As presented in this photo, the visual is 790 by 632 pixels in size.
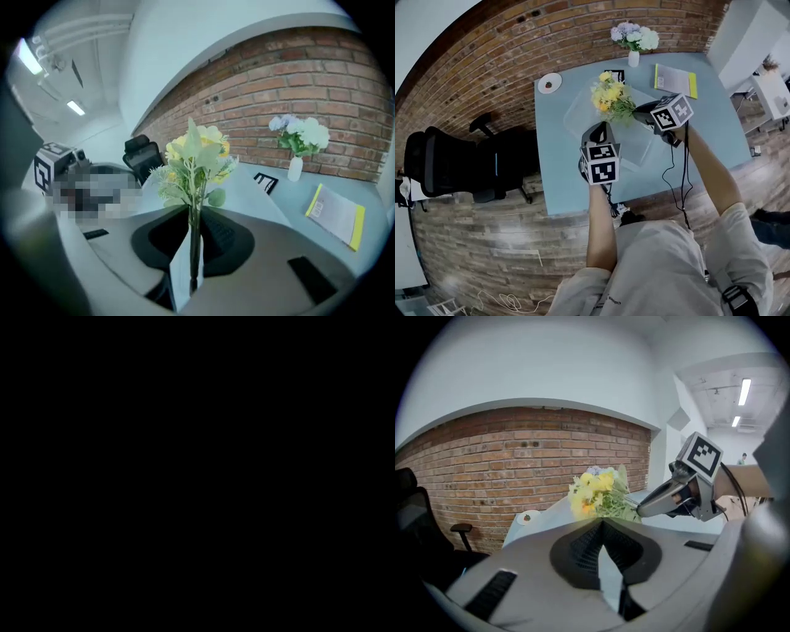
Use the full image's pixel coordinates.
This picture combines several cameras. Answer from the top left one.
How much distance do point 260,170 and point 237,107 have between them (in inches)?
14.75

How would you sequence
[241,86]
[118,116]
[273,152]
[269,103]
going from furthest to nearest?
[118,116] → [273,152] → [241,86] → [269,103]

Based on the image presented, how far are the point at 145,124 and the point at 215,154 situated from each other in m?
2.009

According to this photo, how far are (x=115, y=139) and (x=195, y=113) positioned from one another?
3924 mm

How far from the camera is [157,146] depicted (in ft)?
4.178

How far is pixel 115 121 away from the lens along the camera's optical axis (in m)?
2.868

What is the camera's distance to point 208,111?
0.592 m

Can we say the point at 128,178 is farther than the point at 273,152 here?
No

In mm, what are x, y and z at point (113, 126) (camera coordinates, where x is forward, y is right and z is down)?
(2850, -3346, -1233)

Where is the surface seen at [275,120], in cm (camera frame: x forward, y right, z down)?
(28.4, 30.1, -14.4)

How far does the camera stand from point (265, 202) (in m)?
0.301

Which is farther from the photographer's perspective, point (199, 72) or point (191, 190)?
point (199, 72)

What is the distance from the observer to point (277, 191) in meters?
0.312

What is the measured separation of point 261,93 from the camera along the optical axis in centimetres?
33.1

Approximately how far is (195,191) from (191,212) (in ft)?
0.089

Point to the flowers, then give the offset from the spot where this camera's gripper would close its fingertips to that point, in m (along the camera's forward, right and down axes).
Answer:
(194, 158), offset (0.010, 0.003, -0.053)

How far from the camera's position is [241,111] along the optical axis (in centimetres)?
44.4

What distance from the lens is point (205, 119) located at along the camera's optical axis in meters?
0.647
